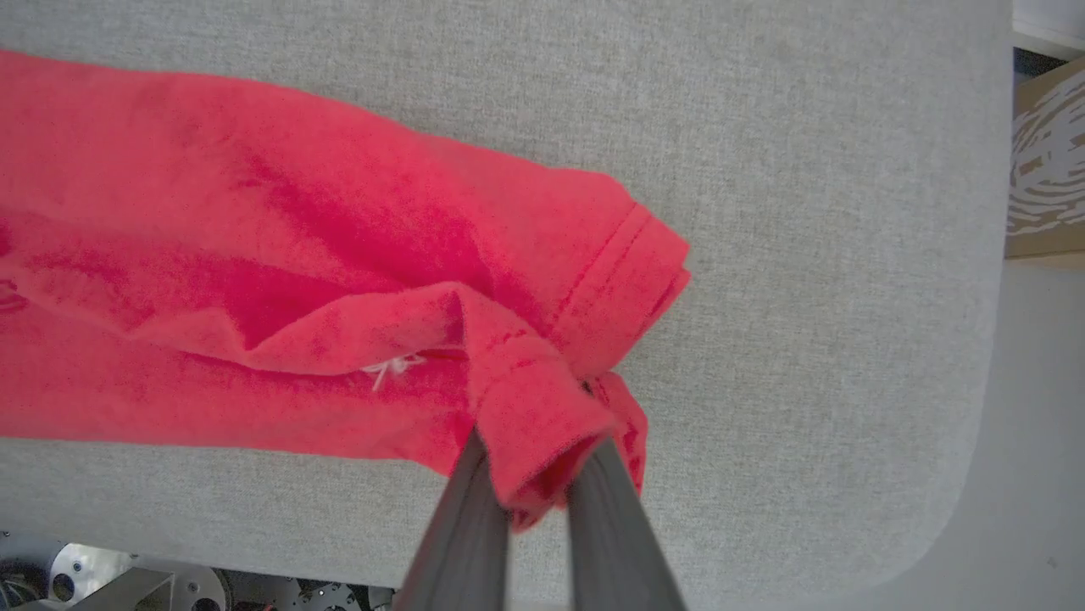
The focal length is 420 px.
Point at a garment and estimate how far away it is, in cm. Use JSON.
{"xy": [265, 244], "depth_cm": 13.4}
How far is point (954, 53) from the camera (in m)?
0.17
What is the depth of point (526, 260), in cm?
13.1
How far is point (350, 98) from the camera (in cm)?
15.0
